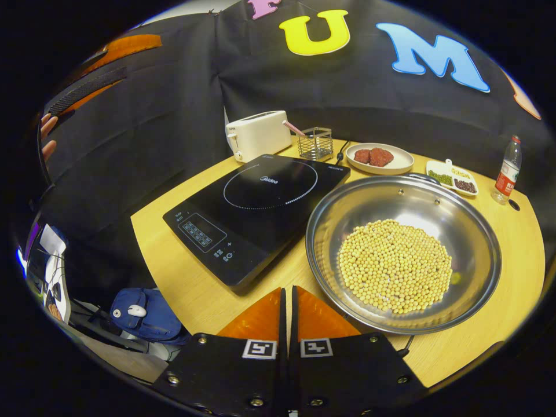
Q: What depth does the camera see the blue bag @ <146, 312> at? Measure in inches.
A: 19.9 inches
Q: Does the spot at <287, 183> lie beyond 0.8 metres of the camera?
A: no
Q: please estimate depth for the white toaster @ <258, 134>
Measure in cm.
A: 54.2 centimetres
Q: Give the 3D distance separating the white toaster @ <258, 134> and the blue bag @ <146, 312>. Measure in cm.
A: 88.5 centimetres
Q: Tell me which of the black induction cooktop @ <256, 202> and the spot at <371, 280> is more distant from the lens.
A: the black induction cooktop @ <256, 202>
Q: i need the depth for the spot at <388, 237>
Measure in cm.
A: 24.5 centimetres
